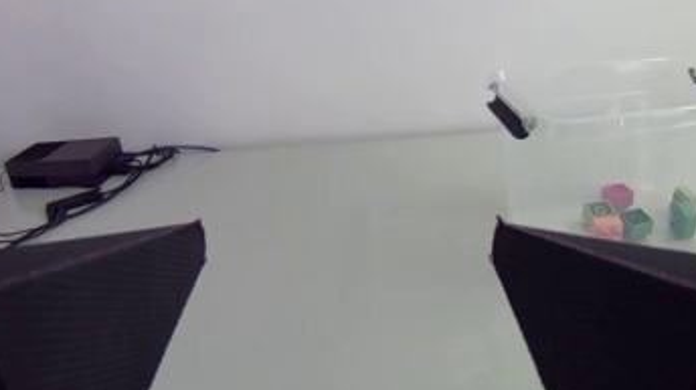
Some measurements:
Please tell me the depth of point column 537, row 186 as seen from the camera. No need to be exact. 15 in
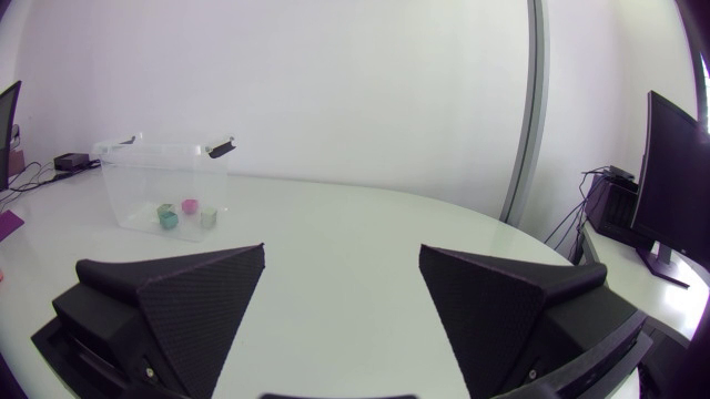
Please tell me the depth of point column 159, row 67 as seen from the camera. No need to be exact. 26 in
